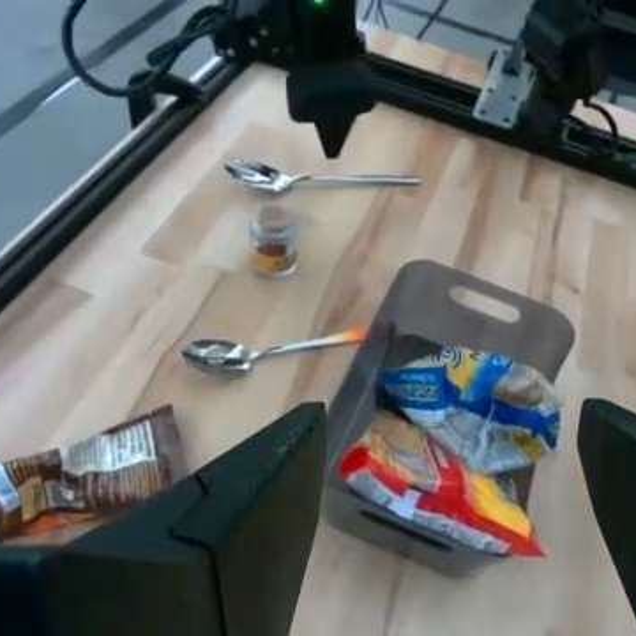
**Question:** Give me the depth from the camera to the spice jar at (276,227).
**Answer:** The camera is 467 mm from the spice jar at (276,227).

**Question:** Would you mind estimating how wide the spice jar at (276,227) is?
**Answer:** roughly 36 mm

